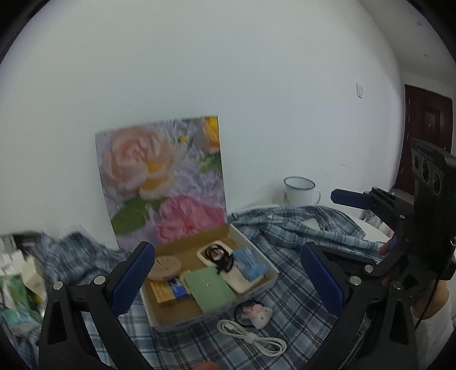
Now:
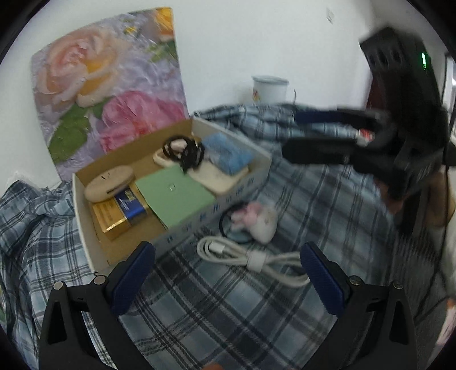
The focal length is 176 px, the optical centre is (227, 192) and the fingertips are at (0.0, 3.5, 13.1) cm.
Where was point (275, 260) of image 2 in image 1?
[261, 339]
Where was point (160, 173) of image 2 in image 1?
[201, 271]
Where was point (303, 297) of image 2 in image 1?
[273, 362]
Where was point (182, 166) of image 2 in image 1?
[217, 267]
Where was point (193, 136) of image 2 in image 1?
[228, 238]
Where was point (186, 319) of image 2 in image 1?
[201, 360]
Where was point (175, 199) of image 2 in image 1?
[210, 292]
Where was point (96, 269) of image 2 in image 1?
[153, 324]
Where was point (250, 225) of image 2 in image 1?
[252, 318]
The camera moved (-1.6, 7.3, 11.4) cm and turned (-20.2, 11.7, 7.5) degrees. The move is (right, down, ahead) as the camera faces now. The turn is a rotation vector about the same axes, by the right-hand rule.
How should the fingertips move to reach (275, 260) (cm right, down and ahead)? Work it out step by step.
Same point in image 1: (261, 339)
Lens distortion: too large to triangulate
Depth by eye ≈ 15.0 cm
Right of the camera ≈ 4.4 cm
Down from the camera ≈ 6.3 cm
From the fingertips = (right, down, depth) - fingertips = (4.4, 6.3, 15.0) - (0.0, 3.5, 13.1) = (4.4, 2.8, 1.9) cm
Between the fingers? no
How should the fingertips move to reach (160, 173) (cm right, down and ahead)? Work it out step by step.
Same point in image 1: (201, 271)
Lens distortion: too large to triangulate
Depth by eye ≈ 22.0 cm
Right of the camera ≈ -8.9 cm
Down from the camera ≈ -2.5 cm
From the fingertips = (right, down, depth) - fingertips = (-8.9, -2.5, 22.0) - (0.0, 3.5, 13.1) = (-8.9, -6.0, 8.9) cm
Between the fingers? no
